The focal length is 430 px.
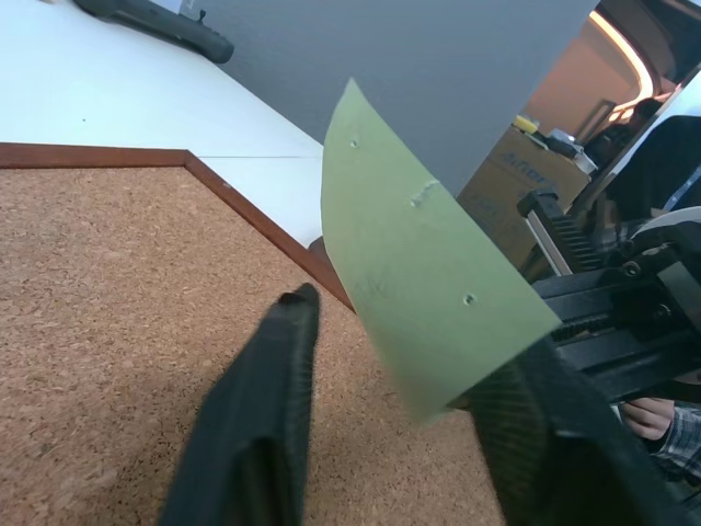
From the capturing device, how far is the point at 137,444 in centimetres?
12.1

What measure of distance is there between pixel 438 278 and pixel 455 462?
5.75 inches

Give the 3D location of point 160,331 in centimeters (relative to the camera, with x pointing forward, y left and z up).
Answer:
(15.8, 7.1, -2.4)

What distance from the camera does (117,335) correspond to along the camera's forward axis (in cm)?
14.7

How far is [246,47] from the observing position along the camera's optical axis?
673 mm

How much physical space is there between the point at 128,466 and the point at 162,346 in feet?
0.152

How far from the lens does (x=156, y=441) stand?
0.125 m

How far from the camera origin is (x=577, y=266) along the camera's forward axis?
14.9cm

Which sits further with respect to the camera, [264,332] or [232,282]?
[232,282]

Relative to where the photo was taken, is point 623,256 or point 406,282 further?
point 623,256

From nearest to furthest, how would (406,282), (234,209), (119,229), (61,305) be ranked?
(406,282), (61,305), (119,229), (234,209)

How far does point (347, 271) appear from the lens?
3.82 inches

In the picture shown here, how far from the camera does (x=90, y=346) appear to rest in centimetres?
13.8

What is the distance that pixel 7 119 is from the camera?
0.750 feet

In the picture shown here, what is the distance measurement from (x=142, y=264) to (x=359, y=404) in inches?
4.36

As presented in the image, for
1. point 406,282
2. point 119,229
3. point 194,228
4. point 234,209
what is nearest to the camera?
point 406,282

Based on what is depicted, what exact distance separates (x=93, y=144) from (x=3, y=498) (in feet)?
0.721

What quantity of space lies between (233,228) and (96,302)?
105mm

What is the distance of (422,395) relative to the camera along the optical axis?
77 millimetres

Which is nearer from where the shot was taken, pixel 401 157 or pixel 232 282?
pixel 401 157

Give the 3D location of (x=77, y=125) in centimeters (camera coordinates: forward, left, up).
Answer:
(26.5, 17.2, 8.9)

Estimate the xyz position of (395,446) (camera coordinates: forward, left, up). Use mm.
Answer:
(177, -18, -74)
